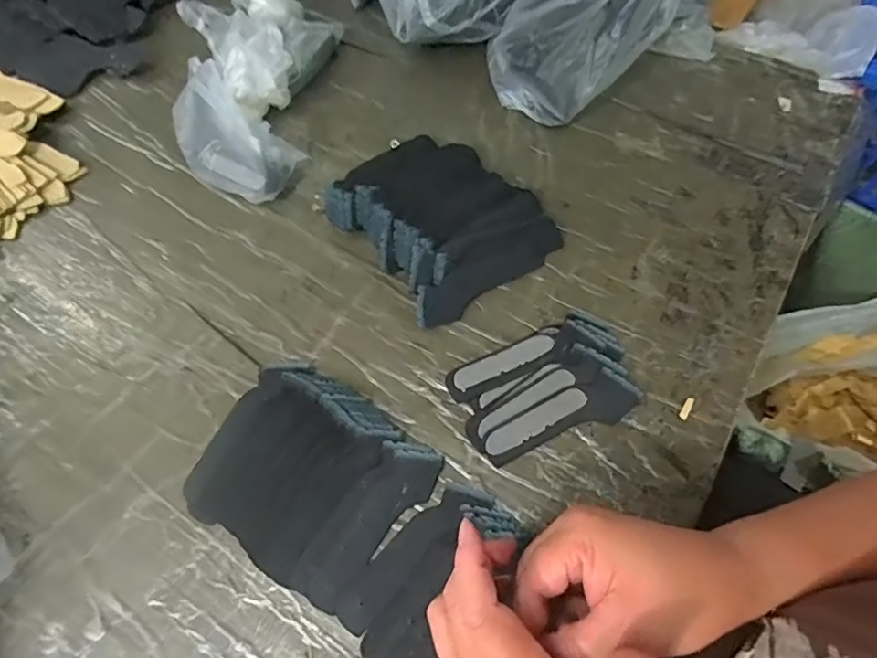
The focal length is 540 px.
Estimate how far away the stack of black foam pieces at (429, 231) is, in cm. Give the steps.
Endpoints: (382, 152), (499, 286)
Real size ≈ 16.1 cm
Size in the image = √((499 - 382)² + (286 - 152)²) = 178 px
Depth = focal length · real size / size in the image = 540 · 16.1 / 178 = 48.8 cm
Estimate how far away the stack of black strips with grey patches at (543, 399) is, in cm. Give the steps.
Endpoints: (466, 431), (624, 353)
Real size ≈ 13.4 cm
Size in the image = √((624 - 466)² + (431 - 353)²) = 176 px
Depth = focal length · real size / size in the image = 540 · 13.4 / 176 = 41.1 cm
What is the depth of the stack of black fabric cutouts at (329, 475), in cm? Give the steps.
Endpoints: (228, 415), (385, 537)
Real size ≈ 14.2 cm
Size in the image = √((385 - 228)² + (537 - 415)²) = 199 px
Depth = focal length · real size / size in the image = 540 · 14.2 / 199 = 38.5 cm
